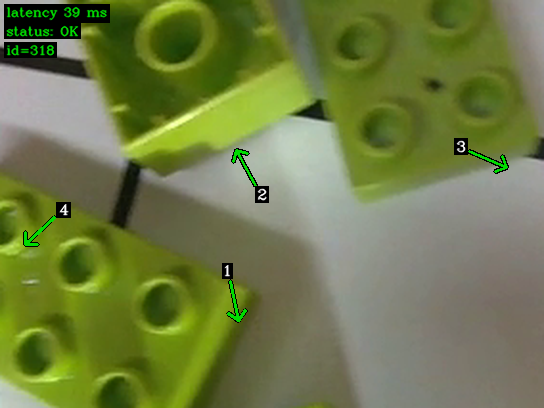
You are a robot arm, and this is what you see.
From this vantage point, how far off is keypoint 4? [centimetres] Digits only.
12.5
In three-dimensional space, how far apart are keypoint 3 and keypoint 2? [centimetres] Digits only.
4.8
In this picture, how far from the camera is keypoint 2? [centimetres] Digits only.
14.3
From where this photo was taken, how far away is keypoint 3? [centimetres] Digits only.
13.2
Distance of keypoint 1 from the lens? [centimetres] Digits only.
12.9
